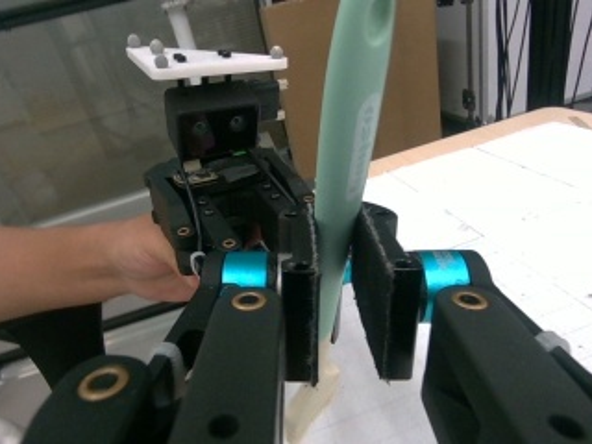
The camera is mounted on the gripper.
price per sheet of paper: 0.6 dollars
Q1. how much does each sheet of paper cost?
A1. 0.6 dollars

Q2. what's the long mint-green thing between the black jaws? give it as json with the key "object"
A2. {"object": "utensil handle"}

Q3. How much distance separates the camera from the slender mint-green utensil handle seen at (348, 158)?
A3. 8.8 centimeters

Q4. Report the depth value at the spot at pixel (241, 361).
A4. 5.3 centimeters

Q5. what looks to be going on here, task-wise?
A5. gripping a kitchen-style utensil

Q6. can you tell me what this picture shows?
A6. a black gripper with turquoise parts holds a mint-green utensil upright over a white surface, while someone's hand holds another black gripper device behind it.

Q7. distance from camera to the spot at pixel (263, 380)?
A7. 5.0 centimeters

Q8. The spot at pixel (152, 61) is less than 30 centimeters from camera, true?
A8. yes

